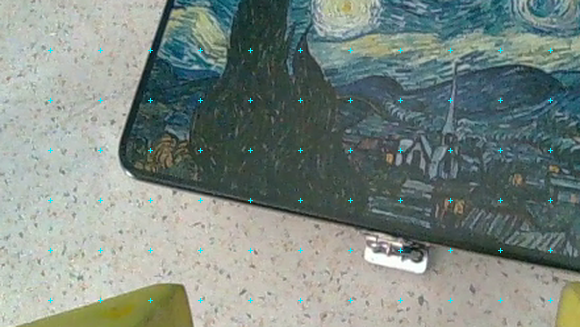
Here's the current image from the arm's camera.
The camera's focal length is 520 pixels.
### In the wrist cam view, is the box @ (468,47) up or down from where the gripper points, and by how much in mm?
up 6 millimetres

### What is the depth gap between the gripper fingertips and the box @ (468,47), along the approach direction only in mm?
129 millimetres

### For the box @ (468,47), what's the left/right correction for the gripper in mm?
right 39 millimetres

